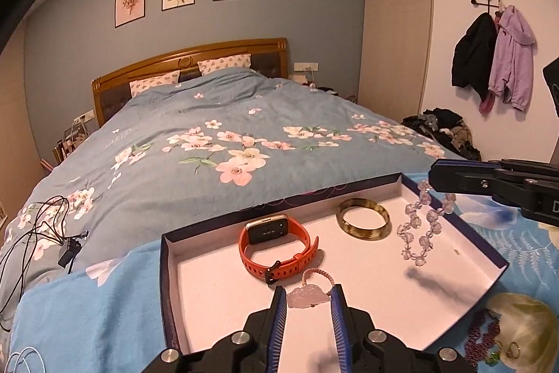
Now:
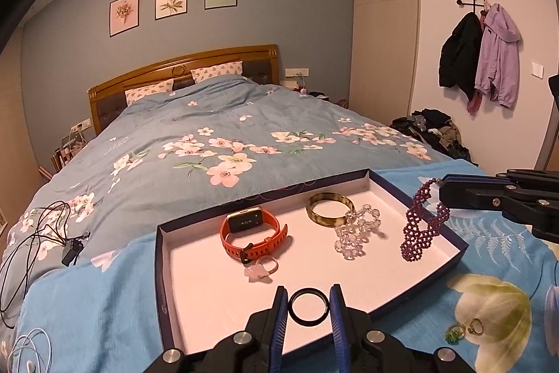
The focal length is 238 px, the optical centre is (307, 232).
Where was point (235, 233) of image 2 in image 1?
[255, 245]
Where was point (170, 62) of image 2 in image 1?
[176, 54]
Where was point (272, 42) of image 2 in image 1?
[281, 35]
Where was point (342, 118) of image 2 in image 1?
[356, 114]
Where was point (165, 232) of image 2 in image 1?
[171, 241]
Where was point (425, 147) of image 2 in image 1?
[442, 148]
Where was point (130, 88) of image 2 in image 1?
[135, 80]
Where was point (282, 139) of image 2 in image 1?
[294, 134]
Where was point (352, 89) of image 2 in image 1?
[361, 85]
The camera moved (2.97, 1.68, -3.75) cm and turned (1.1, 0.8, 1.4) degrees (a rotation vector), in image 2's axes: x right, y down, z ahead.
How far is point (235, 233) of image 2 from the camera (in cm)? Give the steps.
Match in image 1: (255, 245)
Lens distortion: small
Without the rotation = (255, 245) rotated by (-1.1, -0.8, -1.4) degrees = (252, 251)
Disparity in y = 251 - 233 = 18 px
Pixels from centre = 251 - 232 = 19 px
Depth = (focal length * move down - pixels from centre * move ahead) / disparity = (238 * 1.68 - 19 * (-3.75)) / 18 = (399.84 - (-71.25)) / 18 = 471.09 / 18 = 26.2 cm
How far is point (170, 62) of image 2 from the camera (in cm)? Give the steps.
Match in image 1: (176, 54)
Lens distortion: too large to triangulate
Depth ~ 136.9 cm
